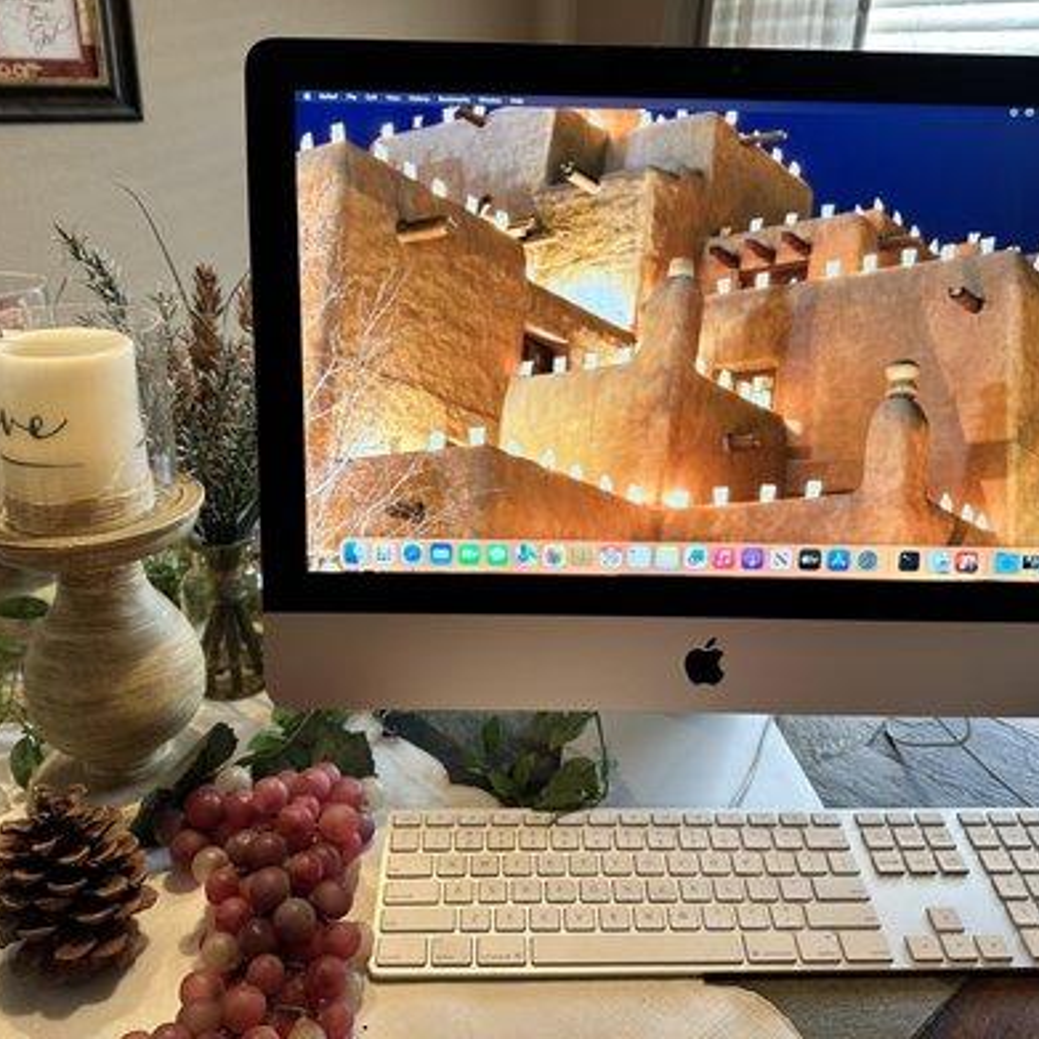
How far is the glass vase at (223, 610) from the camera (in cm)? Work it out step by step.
Edge pixels: (219, 544), (226, 701)
Actual span: about 14.1 cm
Span in the image = sqrt((226 - 219)^2 + (701 - 544)^2) = 157 px
Focal length: about 1010 px
Distance from the camera = focal length * actual span / span in the image = 1010 * 14.1 / 157 = 90.7 cm
